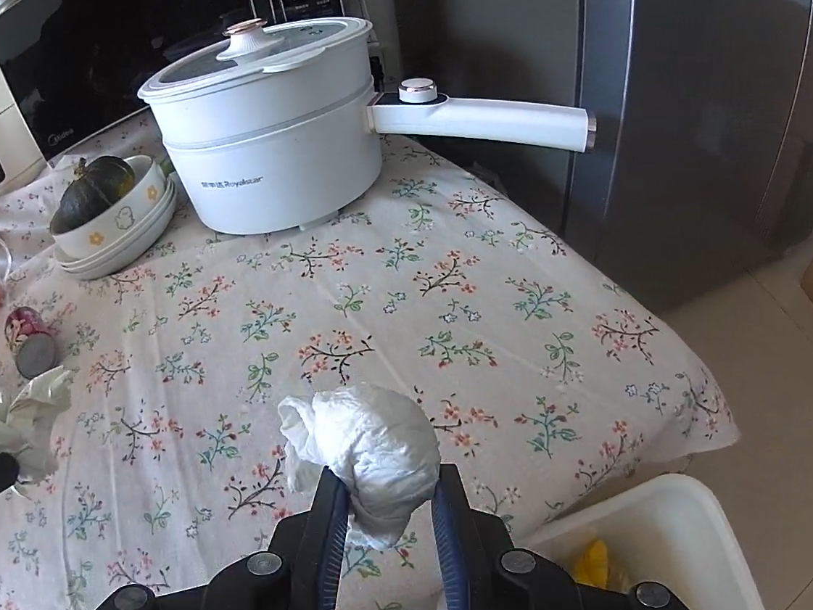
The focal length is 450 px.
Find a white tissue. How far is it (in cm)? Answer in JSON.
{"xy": [373, 436], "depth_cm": 11.4}
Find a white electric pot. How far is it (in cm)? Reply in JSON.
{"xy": [273, 118], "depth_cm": 31.6}
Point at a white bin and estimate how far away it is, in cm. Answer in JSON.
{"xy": [668, 527], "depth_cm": 30.1}
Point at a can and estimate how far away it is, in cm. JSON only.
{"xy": [31, 341], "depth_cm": 32.9}
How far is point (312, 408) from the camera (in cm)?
12.2
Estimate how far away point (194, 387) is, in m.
0.32
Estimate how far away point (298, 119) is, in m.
0.33
